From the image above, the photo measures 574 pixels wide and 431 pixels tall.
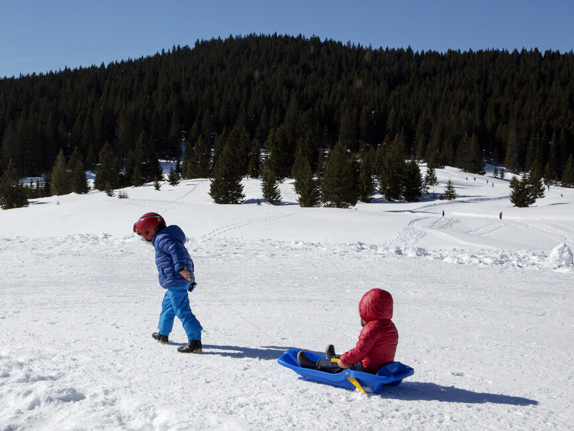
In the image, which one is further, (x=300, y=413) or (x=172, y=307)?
(x=172, y=307)

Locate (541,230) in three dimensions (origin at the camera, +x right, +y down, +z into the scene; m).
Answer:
(13.05, 0.77, 25.60)

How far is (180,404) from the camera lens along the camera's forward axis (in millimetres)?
3806

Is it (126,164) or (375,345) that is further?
(126,164)

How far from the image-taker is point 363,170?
179ft

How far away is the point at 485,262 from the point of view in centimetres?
1250

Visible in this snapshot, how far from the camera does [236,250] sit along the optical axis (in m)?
13.6

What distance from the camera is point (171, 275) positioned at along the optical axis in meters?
5.24

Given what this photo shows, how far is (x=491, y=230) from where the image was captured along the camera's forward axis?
25.2 meters

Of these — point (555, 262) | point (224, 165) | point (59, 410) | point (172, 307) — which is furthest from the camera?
point (224, 165)

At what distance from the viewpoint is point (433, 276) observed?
10694 millimetres

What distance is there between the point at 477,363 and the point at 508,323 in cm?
209

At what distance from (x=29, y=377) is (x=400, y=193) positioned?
2155 inches

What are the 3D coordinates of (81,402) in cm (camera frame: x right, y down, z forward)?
(-163, 148, 374)

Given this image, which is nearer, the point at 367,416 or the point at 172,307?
the point at 367,416

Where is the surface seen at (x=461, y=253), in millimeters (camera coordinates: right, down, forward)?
(4877, 1070, 13860)

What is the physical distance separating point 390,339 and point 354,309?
3394 millimetres

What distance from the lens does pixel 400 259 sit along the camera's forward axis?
1285cm

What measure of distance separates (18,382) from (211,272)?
666cm

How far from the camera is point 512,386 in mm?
4523

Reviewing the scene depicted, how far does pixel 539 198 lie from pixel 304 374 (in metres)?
60.4

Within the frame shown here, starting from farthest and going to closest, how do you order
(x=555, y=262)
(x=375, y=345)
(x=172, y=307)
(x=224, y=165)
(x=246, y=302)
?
(x=224, y=165)
(x=555, y=262)
(x=246, y=302)
(x=172, y=307)
(x=375, y=345)

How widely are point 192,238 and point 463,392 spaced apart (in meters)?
13.1
